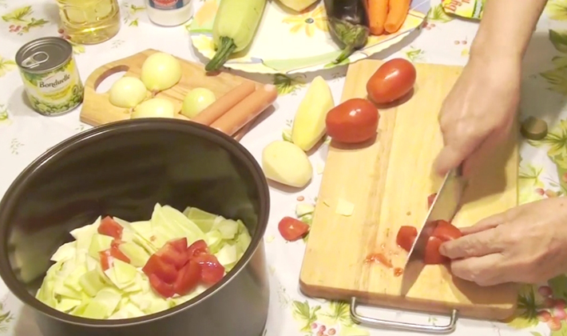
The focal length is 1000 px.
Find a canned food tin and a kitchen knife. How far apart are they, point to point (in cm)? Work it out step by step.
Canned food tin: at (50, 75), depth ≈ 109.9 cm
Kitchen knife: at (434, 214), depth ≈ 94.8 cm
Difference in the image plane ≈ 42.6 cm
Depth difference = 109.9 − 94.8 = 15.1 cm
Total distance = √(difference in the image plane² + depth difference²) = √(42.6² + 15.1²) = 45.2 cm
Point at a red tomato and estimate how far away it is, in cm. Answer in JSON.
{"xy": [352, 121], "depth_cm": 103.9}
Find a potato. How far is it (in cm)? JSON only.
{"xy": [312, 114], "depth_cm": 107.8}
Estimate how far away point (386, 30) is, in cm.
120.8
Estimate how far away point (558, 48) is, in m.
1.19
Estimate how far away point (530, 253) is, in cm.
89.0
